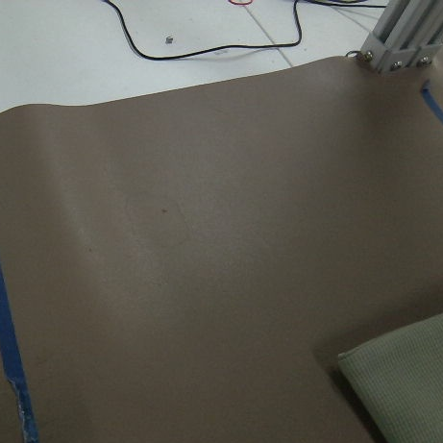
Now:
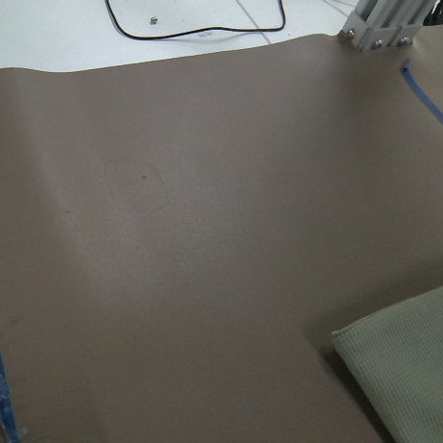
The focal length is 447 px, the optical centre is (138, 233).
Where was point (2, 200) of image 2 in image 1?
[27, 239]
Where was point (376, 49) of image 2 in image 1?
[395, 70]
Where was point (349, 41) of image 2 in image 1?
[367, 63]
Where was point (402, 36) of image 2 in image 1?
[421, 57]
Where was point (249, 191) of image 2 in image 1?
[269, 223]
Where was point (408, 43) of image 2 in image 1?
[428, 63]
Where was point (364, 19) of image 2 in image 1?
[383, 41]
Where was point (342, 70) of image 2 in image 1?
[361, 93]
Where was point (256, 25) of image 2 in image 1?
[271, 41]
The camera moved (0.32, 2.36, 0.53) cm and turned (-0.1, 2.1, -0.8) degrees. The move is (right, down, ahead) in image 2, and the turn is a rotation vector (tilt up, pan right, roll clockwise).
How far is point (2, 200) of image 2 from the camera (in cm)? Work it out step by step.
Same point in image 1: (27, 239)
Lens distortion: small
Corrected for the turn = (27, 239) rotated by (0.1, -2.1, 0.8) degrees = (9, 237)
Disparity in y = 237 - 200 = 37 px
Pixels from centre = 237 - 233 = 4 px
Depth = (focal length · move down - pixels from centre · move ahead) / disparity = (447 · 2.36 - 4 · 0.53) / 37 = (1054.92 - 2.12) / 37 = 1052.8 / 37 = 28.5 cm
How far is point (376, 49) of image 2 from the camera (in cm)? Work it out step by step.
Same point in image 1: (395, 70)
Lens distortion: small
Corrected for the turn = (395, 70) rotated by (0.1, -2.1, 0.8) degrees = (376, 76)
Disparity in y = 76 - 49 = 27 px
Pixels from centre = 76 - 233 = -157 px
Depth = (focal length · move down - pixels from centre · move ahead) / disparity = (447 · 2.36 - (-157) · 0.53) / 27 = (1054.92 - (-83.21)) / 27 = 1138.13 / 27 = 42.2 cm
